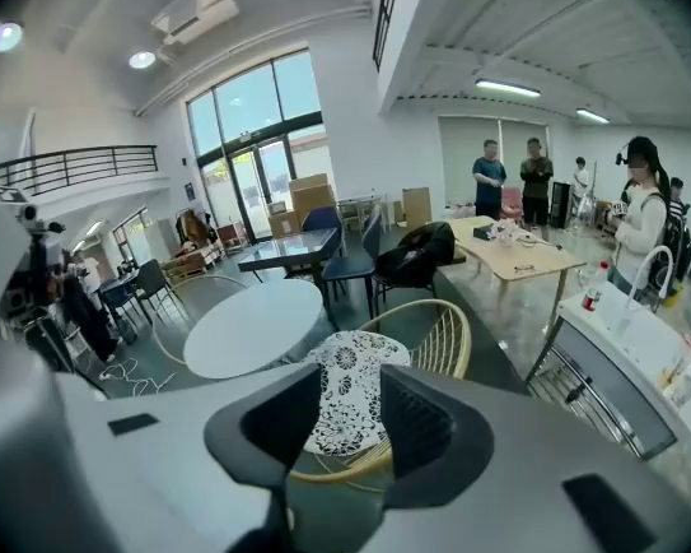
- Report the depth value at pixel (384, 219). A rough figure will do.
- approx. 4.4 m
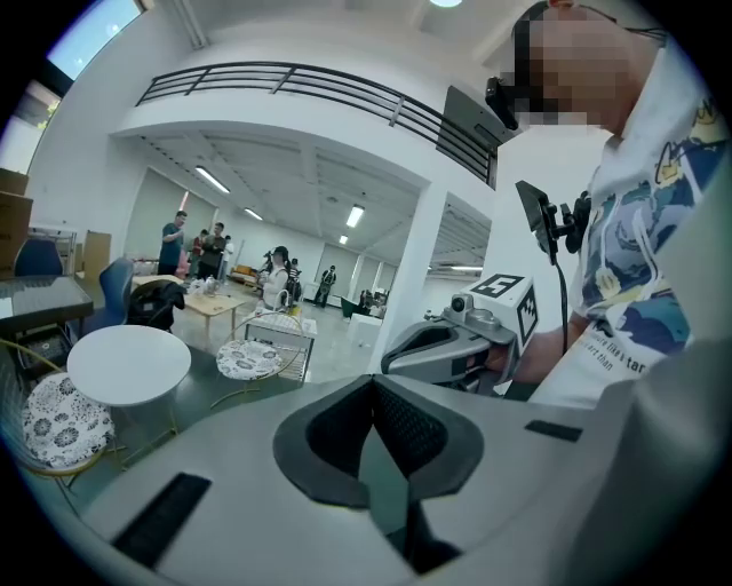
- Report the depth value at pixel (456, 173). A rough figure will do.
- approx. 1.6 m
